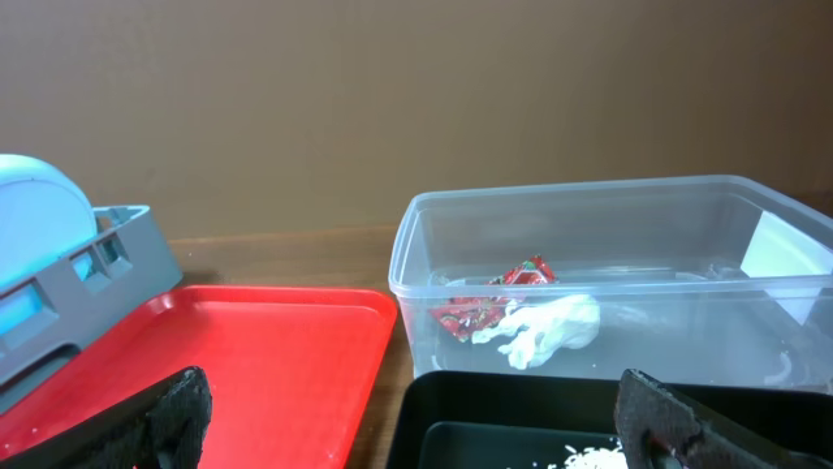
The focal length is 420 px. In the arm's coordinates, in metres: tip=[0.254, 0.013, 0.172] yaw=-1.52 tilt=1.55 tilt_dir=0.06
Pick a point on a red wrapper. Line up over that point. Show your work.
Red wrapper: at (466, 314)
Spot straight below the gripper: below the picture
Gap right in the picture: about 0.024 m
Gap up in the picture: about 0.162 m
Picture right, in the arm's axes = (cos(yaw), sin(yaw)) = (cos(-1.52), sin(-1.52)) = (0.051, -0.999)
Picture up, in the arm's axes = (-sin(yaw), cos(yaw)) = (0.999, 0.051)
Move = gap right * picture right + gap up * picture up = 0.024 * (0.051, -0.999) + 0.162 * (0.999, 0.051) = (0.163, -0.016) m
Goal = tip + move = (0.254, 0.013) + (0.163, -0.016) = (0.417, -0.003) m
Distance to move = sqrt(0.163^2 + (-0.016)^2) = 0.164 m
Lined up before moving (within 0.02 m)? 0.164 >= 0.02, so no
